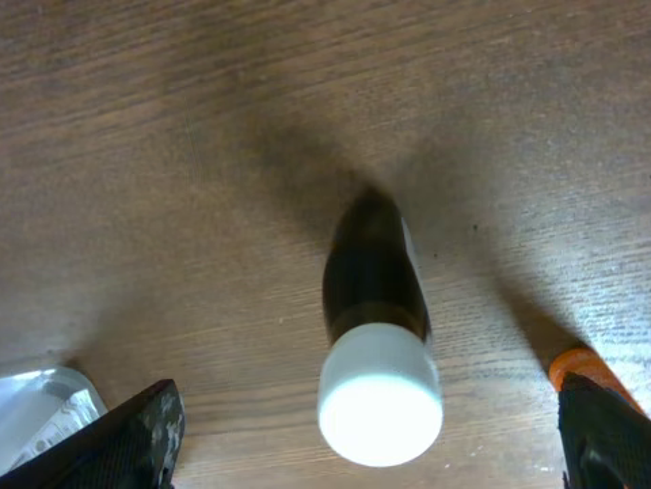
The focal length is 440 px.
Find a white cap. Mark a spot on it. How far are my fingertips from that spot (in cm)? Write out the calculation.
Where the fingertips would meet: pixel (353, 404), depth ≈ 9.5 cm
White cap: pixel (380, 398), depth ≈ 9.9 cm
Ahead = object depth - fingertip depth = 9.9 - 9.5 = 0.4 cm
Right of the fingertips ≈ 0.6 cm
Down from the fingertips ≈ 0.0 cm
Straight-line distance = sqrt(ahead^2 + right^2 + down^2) = sqrt(0.4^2 + 0.6^2 + 0.0^2) = 0.7 cm
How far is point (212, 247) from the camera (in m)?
0.211
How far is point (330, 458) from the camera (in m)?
0.253
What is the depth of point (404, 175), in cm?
19.6
